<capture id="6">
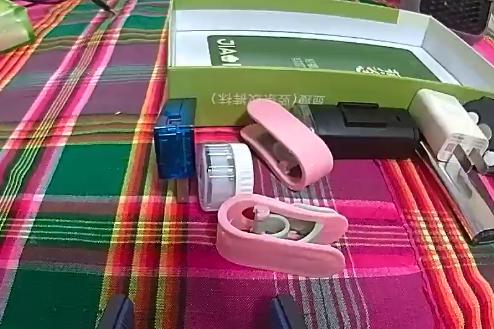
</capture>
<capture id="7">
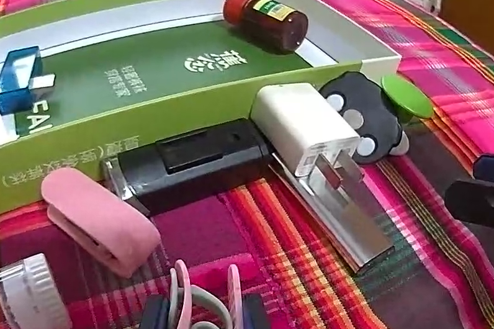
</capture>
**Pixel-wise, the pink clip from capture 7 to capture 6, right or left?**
right

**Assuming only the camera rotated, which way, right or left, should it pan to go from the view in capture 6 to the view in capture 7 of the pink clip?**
right

